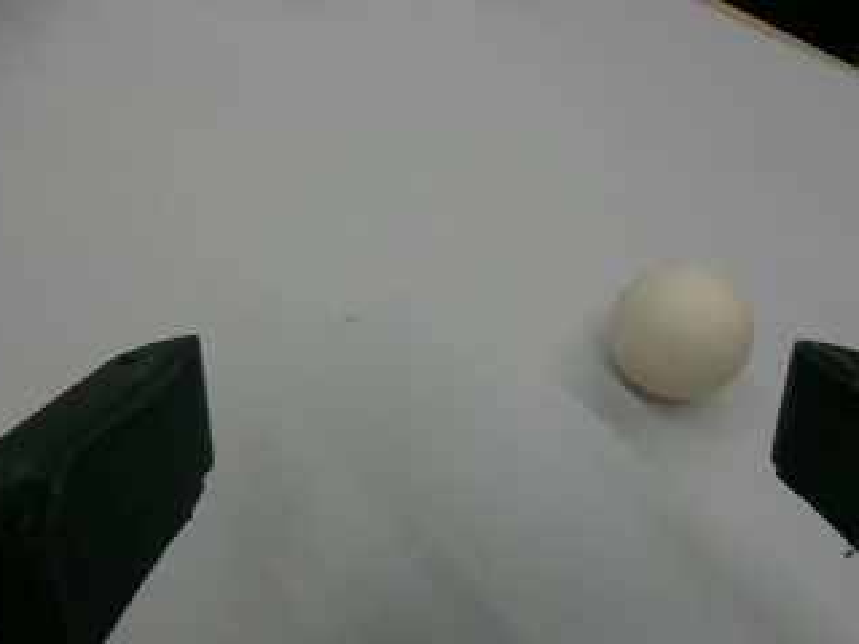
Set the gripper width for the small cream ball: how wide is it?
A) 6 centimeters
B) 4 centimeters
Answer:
B
